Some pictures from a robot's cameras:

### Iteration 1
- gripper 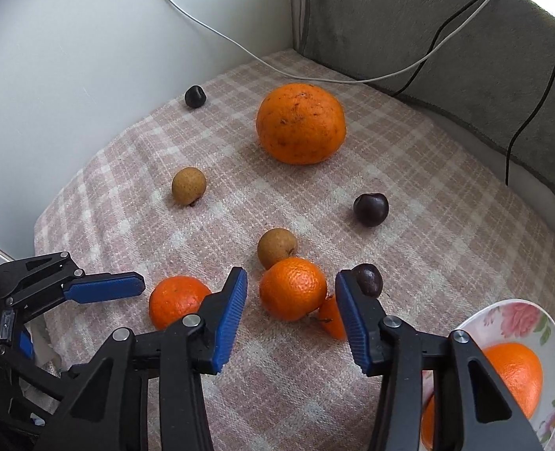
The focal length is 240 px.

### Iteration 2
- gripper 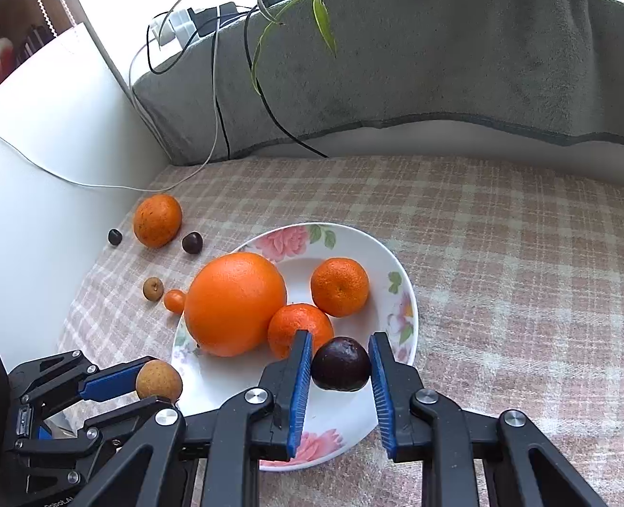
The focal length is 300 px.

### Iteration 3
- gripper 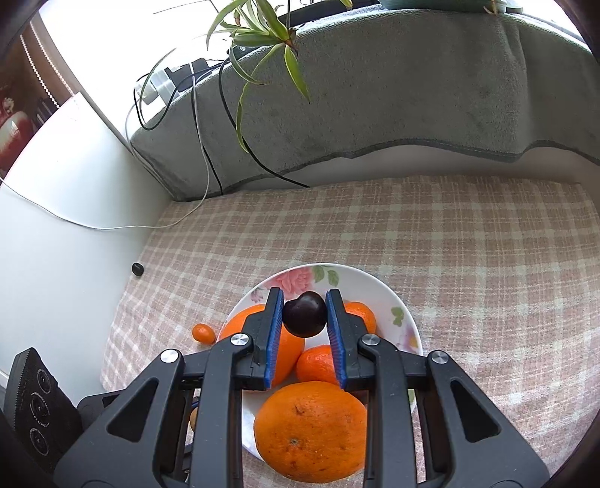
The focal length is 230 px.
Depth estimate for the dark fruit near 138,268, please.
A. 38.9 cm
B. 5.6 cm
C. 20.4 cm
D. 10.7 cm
A
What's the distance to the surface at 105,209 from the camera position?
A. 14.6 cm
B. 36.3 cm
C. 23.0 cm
B
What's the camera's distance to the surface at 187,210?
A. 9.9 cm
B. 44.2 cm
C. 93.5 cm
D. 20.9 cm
B
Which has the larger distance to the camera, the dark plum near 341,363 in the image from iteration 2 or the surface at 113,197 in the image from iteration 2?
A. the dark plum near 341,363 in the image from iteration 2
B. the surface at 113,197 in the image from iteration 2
B
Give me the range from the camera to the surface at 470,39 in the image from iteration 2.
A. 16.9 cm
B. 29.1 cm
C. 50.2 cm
A
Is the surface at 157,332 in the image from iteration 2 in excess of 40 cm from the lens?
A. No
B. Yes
A
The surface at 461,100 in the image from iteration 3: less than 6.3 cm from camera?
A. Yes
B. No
B
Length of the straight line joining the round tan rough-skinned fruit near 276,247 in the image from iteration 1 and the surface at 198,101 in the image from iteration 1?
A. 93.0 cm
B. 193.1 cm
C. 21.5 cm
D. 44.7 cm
C
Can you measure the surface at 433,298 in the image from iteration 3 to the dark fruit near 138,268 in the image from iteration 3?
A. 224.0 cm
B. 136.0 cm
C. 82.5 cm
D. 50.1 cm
D
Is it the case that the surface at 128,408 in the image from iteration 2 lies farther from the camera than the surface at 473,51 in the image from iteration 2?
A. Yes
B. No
B
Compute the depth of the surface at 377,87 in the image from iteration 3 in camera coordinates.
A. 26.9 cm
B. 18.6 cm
B
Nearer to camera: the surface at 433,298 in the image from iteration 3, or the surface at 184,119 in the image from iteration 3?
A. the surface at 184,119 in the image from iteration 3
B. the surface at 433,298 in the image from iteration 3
B
